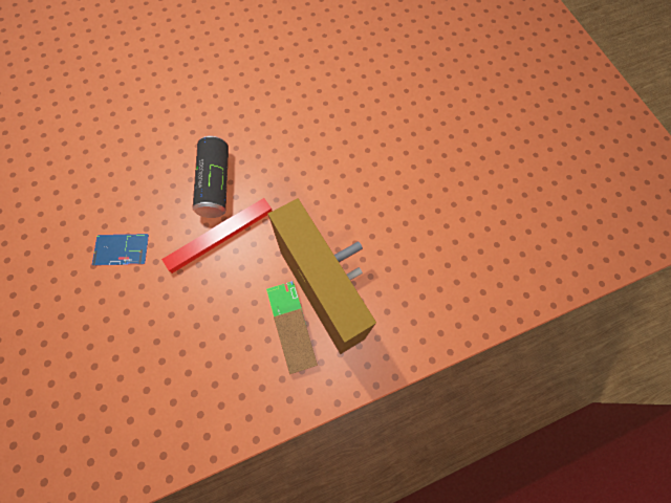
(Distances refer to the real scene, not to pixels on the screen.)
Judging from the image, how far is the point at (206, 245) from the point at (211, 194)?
3.3 inches

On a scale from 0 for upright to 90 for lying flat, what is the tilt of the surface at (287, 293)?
90 deg

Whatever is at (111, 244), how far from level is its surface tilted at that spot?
0 deg

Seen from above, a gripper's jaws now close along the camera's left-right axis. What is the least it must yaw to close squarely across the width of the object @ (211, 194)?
6 deg

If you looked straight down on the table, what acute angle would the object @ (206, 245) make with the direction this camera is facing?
51 deg

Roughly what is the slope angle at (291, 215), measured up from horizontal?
0 deg

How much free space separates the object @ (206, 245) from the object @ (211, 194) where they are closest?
0.5 inches

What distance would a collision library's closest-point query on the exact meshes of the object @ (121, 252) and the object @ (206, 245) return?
1.3 inches

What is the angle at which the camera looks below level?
70 deg

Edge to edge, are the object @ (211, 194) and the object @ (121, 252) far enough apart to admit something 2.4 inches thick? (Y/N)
Y

